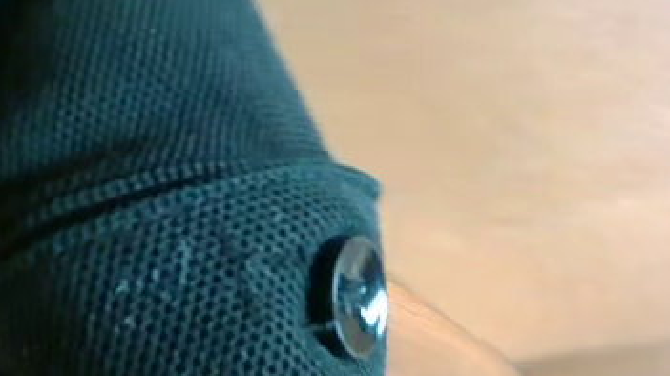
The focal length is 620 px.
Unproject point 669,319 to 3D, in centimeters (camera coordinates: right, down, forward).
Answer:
(52.6, 21.1, 107.8)

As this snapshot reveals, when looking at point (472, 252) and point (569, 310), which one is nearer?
point (472, 252)

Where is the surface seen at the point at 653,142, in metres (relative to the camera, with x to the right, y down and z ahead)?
(0.263, -0.038, 0.565)

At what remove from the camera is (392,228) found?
0.679 m

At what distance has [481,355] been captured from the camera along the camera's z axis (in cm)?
108.9

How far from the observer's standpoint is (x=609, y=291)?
92.4 centimetres

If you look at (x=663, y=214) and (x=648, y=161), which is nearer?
(x=648, y=161)

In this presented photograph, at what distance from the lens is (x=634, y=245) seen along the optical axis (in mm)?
776

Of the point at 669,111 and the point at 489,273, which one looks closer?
the point at 669,111

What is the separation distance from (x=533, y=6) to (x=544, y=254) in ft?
1.470

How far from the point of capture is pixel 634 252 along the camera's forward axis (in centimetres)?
80.1

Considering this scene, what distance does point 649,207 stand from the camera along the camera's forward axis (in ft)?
2.248

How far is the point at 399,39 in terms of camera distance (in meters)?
0.415

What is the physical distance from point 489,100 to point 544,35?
72mm

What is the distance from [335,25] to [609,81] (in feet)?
0.706

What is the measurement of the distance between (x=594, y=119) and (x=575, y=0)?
149mm

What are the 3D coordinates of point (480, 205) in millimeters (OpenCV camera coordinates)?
(141, 17, 648)

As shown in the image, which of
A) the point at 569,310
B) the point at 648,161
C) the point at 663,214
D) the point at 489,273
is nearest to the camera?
the point at 648,161

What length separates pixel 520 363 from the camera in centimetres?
128.0

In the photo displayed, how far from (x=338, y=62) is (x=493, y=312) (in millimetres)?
664

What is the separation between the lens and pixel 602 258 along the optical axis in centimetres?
81.4

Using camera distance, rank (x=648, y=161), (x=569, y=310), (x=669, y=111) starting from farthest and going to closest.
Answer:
(x=569, y=310) → (x=648, y=161) → (x=669, y=111)

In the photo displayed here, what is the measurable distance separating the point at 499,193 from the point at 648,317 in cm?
59.0
